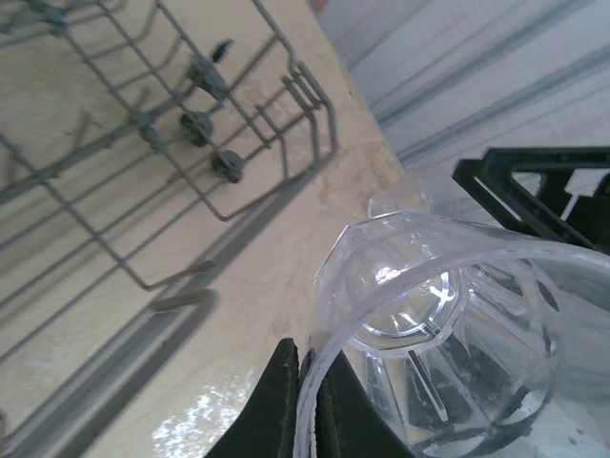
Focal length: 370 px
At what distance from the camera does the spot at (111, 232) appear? 0.307 meters.
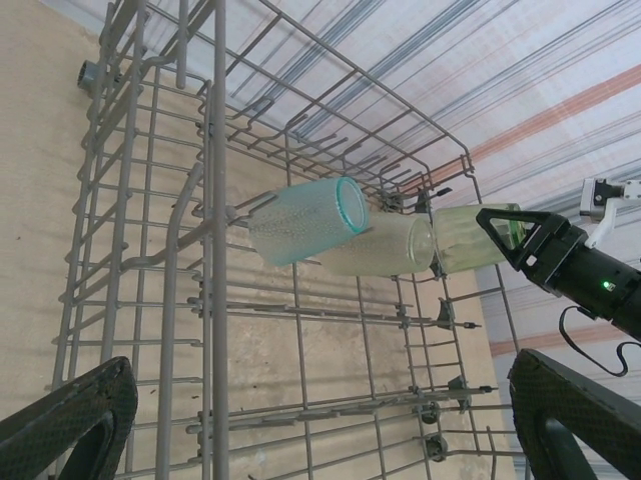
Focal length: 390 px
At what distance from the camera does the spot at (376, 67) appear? 0.512 meters.
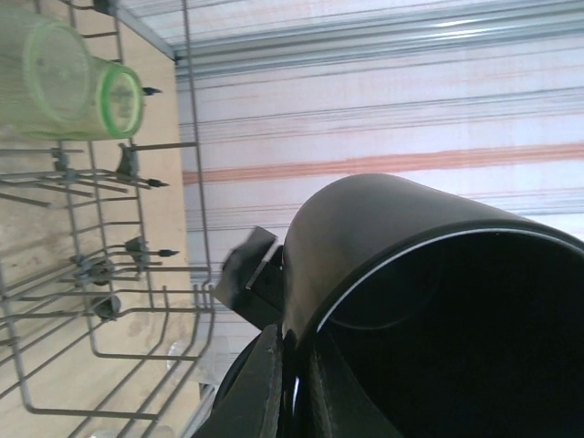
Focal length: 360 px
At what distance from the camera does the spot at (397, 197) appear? 0.100 meters.
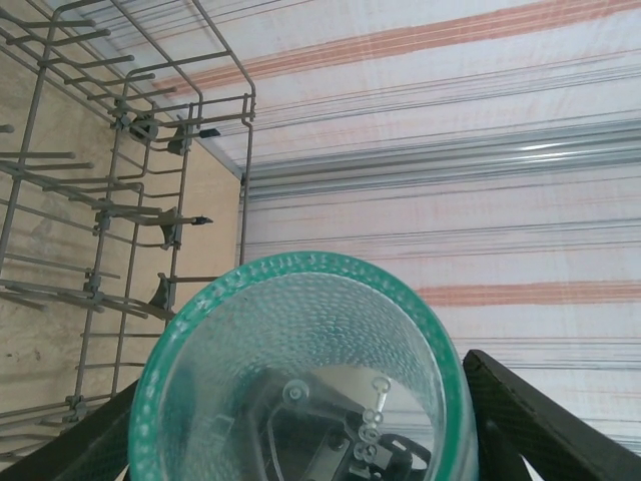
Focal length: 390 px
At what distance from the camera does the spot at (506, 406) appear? 0.072 meters.
